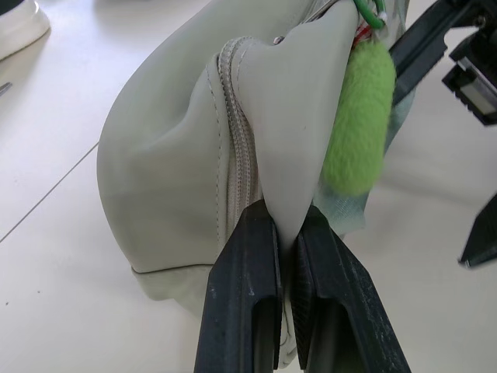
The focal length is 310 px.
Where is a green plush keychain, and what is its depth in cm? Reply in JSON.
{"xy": [352, 165], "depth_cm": 9.2}
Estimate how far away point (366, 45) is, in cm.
9.6
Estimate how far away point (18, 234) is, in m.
0.235
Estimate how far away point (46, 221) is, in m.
0.241
